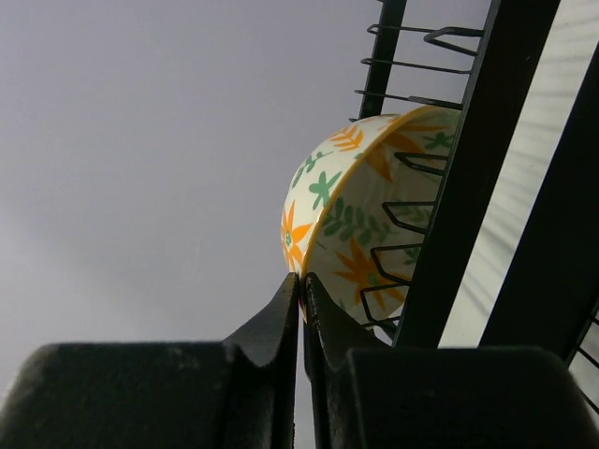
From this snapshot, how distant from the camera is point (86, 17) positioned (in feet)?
1.212

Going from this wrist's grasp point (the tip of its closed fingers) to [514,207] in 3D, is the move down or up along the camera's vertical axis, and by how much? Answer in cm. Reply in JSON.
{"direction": "up", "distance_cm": 3.6}

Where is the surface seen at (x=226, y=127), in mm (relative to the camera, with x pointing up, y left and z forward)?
(116, 90, 415)

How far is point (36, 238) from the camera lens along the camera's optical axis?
0.454m

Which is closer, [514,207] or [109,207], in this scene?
[514,207]

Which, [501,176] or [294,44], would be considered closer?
[501,176]

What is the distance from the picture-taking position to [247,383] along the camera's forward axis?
37 mm

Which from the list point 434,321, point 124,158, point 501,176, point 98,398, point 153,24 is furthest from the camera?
point 124,158

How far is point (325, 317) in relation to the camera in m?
0.098

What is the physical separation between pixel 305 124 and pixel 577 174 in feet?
0.993

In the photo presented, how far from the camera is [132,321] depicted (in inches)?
19.92

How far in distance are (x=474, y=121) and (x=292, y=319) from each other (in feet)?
0.295

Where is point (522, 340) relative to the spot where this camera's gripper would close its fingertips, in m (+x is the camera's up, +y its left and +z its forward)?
(-0.036, -0.107, 0.029)

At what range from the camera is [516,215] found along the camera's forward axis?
277 millimetres

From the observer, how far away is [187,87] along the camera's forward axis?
39.8cm

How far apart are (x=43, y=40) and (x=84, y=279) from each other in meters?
0.281

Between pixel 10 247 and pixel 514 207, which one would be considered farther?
pixel 10 247

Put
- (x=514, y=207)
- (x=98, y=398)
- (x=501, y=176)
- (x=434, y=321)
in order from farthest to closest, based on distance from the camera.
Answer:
1. (x=501, y=176)
2. (x=514, y=207)
3. (x=434, y=321)
4. (x=98, y=398)

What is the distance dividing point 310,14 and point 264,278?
311 mm

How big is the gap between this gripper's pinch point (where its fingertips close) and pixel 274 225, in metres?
0.313

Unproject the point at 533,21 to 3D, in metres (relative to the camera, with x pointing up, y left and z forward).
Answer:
(0.065, -0.070, 0.113)

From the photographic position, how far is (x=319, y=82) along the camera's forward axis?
398 mm

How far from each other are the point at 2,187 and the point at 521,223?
54.4 cm

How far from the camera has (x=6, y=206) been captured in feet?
1.435

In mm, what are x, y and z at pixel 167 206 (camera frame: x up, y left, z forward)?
(29, 171, 448)

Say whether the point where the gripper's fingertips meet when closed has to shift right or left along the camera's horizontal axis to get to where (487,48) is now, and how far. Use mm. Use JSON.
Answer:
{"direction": "right", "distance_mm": 59}

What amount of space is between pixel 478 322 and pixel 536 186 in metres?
0.121
